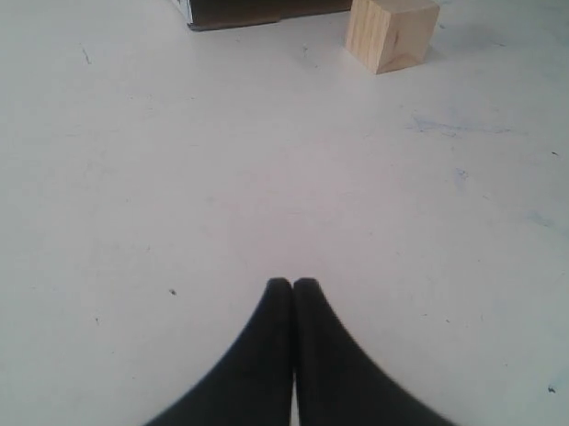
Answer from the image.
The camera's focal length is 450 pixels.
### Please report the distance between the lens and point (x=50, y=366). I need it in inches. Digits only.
8.7

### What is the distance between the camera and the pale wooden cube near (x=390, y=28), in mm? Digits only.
409

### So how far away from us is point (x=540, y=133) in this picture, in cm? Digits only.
39.4

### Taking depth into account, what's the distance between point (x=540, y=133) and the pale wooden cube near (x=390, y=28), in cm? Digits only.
16.1

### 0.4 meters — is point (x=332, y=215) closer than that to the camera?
Yes.

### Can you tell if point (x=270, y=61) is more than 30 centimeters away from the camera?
Yes.

